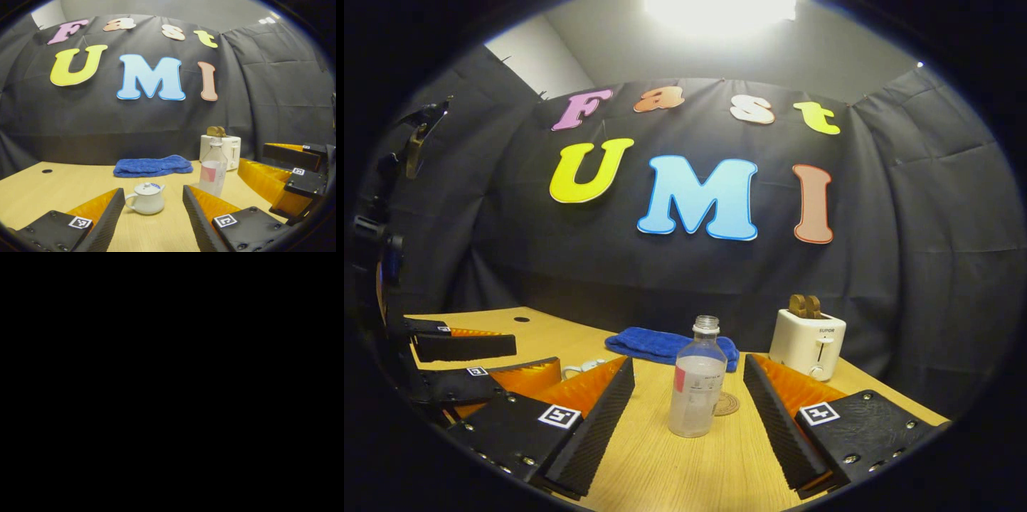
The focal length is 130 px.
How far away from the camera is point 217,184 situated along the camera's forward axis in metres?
0.264

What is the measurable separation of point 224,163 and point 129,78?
63.3cm

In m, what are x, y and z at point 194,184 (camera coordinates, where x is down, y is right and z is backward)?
(0.238, 0.103, -0.427)

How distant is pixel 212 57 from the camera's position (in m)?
0.828

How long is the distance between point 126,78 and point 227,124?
72.1 centimetres

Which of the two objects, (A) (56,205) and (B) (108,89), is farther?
(B) (108,89)

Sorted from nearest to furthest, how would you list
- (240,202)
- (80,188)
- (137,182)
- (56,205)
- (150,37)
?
(56,205), (240,202), (80,188), (137,182), (150,37)

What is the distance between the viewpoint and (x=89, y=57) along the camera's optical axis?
557mm

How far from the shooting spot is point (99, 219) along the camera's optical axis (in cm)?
6.2

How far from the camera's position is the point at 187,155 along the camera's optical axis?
0.738 meters

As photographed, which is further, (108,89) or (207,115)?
(207,115)

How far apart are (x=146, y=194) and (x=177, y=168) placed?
0.314 meters

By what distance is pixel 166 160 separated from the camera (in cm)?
64.9

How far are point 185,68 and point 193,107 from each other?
0.289m

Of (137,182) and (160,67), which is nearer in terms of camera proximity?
(137,182)

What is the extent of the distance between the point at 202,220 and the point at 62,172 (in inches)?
24.19

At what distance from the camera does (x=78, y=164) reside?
0.544 metres

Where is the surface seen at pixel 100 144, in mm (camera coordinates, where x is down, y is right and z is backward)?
(103, -339, -586)

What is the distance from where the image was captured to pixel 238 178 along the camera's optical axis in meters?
0.435

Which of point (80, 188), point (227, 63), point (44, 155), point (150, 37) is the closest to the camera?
point (80, 188)

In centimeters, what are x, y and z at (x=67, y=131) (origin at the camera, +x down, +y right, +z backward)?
(2.3, -51.4, -52.5)

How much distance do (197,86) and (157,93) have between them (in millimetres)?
273

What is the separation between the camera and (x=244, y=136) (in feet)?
2.632
